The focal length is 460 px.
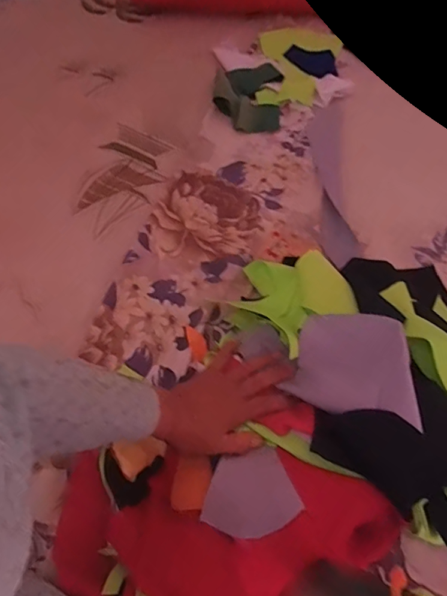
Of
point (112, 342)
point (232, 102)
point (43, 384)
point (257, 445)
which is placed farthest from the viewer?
point (232, 102)

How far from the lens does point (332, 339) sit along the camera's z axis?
18.99 inches

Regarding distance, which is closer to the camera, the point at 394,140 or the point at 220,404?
the point at 220,404

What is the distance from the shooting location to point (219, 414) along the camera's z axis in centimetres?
49.2

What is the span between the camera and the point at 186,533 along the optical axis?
0.449 metres

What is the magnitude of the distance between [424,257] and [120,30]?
0.685 metres

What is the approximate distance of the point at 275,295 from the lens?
595 millimetres

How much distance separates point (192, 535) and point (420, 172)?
0.664m

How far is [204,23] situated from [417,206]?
0.559 m

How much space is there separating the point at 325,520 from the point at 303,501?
2.6 centimetres

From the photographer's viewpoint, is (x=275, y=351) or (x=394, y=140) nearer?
(x=275, y=351)

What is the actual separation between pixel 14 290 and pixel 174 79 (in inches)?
18.25

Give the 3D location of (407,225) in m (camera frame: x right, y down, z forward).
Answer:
(0.287, -0.114, 0.715)

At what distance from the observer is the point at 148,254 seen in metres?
0.661

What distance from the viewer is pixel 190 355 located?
1.938 feet

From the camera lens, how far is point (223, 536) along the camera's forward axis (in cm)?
44.9

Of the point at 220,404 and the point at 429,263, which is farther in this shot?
the point at 429,263

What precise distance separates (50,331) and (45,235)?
0.149 meters

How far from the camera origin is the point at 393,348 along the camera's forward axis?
0.457 metres

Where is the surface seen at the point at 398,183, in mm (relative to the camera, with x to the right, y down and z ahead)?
(290, -189, 758)

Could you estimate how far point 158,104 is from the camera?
78.4 centimetres

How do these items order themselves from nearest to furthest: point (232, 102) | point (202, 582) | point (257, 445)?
1. point (202, 582)
2. point (257, 445)
3. point (232, 102)

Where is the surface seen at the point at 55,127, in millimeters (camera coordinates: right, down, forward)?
(-270, -274, 736)
